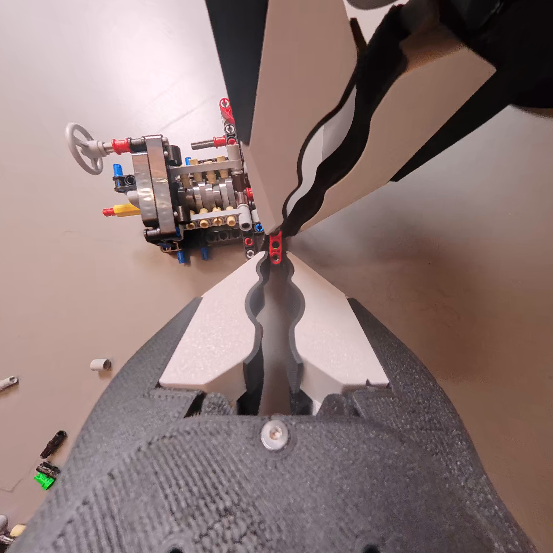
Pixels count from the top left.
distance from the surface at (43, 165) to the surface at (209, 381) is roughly 21 centimeters
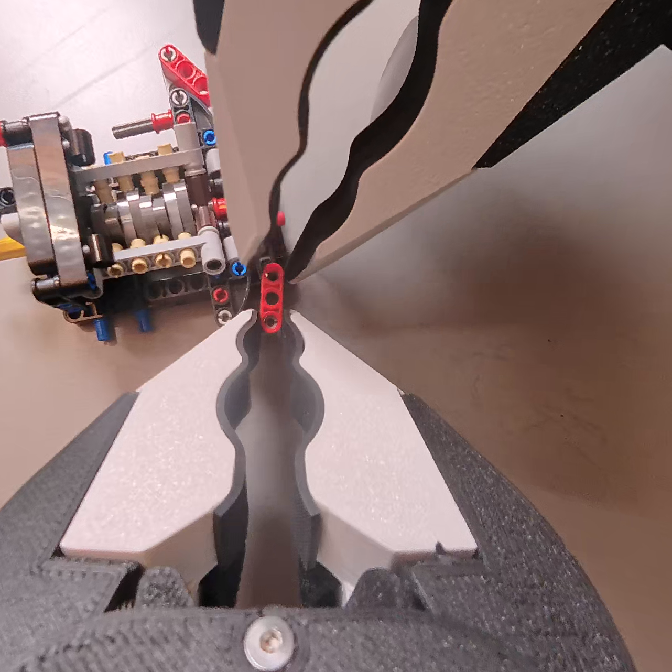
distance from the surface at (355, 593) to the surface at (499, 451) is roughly 14 centimeters
